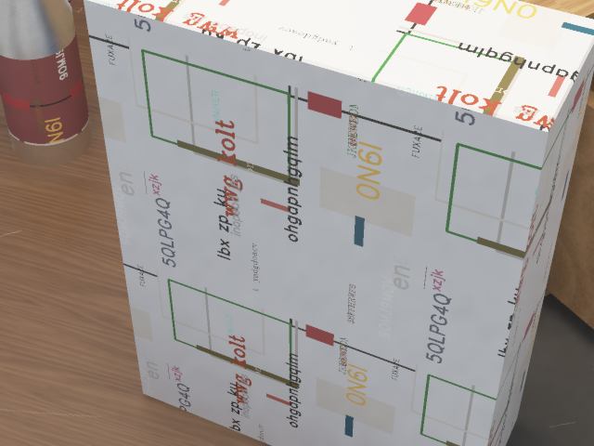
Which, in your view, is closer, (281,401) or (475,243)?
(475,243)

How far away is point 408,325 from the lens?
1.339ft

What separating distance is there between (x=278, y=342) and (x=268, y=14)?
0.458ft

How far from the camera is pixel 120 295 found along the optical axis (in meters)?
0.566

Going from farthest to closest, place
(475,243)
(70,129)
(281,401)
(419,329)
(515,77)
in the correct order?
(70,129) → (281,401) → (419,329) → (475,243) → (515,77)

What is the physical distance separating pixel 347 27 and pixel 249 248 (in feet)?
0.320

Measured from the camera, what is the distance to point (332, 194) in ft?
1.255

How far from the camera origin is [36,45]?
580mm

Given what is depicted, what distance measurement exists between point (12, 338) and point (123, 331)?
2.07 inches

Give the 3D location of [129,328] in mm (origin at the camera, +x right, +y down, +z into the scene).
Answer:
(-80, 50, 550)

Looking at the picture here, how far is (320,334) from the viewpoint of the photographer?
1.425 ft

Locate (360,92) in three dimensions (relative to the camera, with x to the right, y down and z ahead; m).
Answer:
(0.019, -0.040, 0.349)

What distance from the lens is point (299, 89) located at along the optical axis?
0.359 meters

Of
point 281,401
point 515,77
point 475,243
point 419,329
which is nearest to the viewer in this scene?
point 515,77

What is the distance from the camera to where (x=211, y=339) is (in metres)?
0.469

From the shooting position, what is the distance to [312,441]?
1.589 ft

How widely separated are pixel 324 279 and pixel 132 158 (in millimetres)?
82

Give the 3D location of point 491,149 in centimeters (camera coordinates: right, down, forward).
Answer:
(5.8, -2.2, 34.0)

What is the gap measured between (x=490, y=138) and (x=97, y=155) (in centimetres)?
34.7

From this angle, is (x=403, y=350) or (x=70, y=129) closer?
(x=403, y=350)

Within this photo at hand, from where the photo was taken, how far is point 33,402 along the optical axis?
0.519 meters

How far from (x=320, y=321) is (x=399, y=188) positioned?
0.082m
